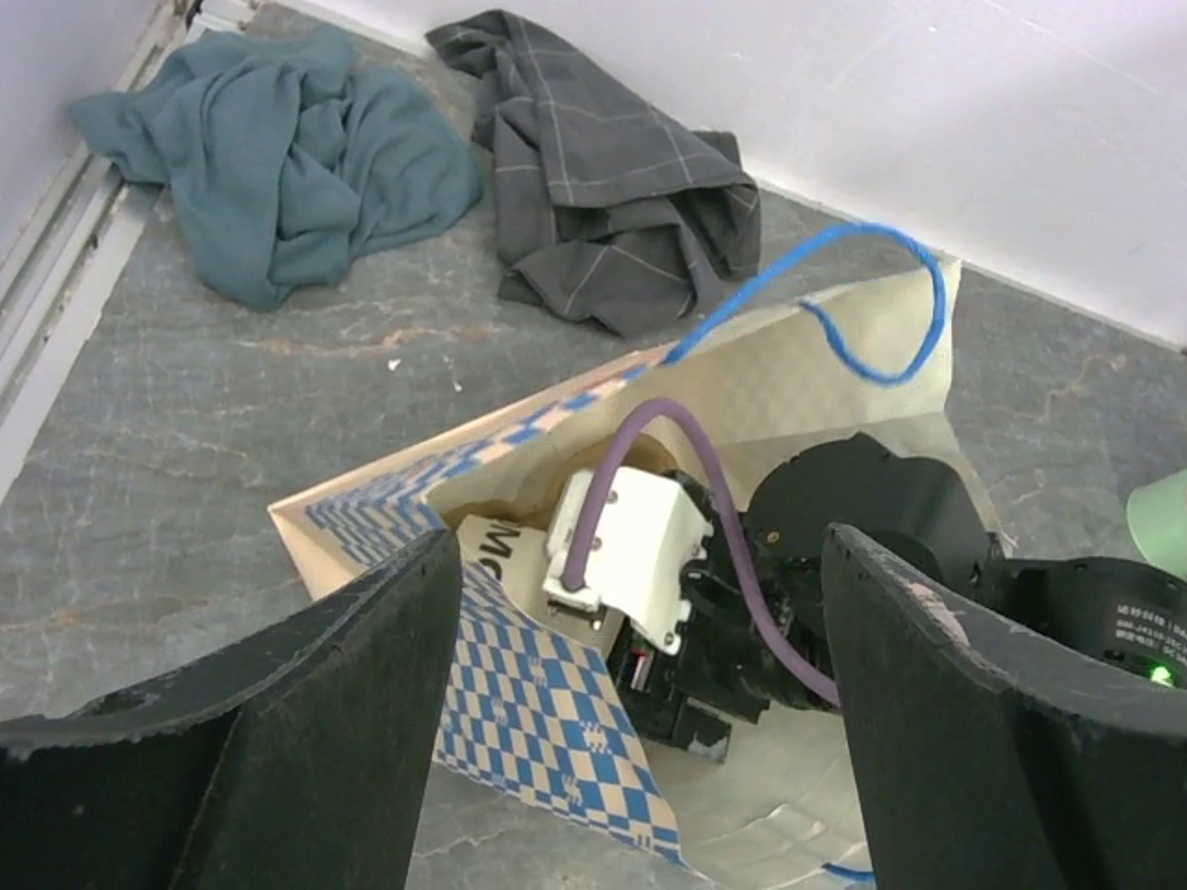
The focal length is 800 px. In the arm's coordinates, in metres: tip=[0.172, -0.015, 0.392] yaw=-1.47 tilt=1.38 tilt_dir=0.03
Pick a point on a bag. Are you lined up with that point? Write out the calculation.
Bag: at (546, 737)
Spot straight below the gripper: (394, 769)
Offset right in the image ≈ 0.024 m
Offset up in the image ≈ -0.013 m (as if seen from straight overhead; perspective puts the point's pixel above the landing spot)
Image right, in the arm's axes = (cos(yaw), sin(yaw)) = (cos(-1.47), sin(-1.47)) = (0.101, -0.995)
Image up, in the arm's axes = (-sin(yaw), cos(yaw)) = (0.995, 0.101)
Move = offset right × image right + offset up × image up = 0.024 × (0.101, -0.995) + (-0.013) × (0.995, 0.101) = (-0.011, -0.025) m
Target = tip + move = (0.172, -0.015) + (-0.011, -0.025) = (0.161, -0.040) m
Distance to move = √((-0.011)² + (-0.025)²) = 0.027 m
Lined up (within 0.02 m)? 0.027 ≥ 0.02, so no
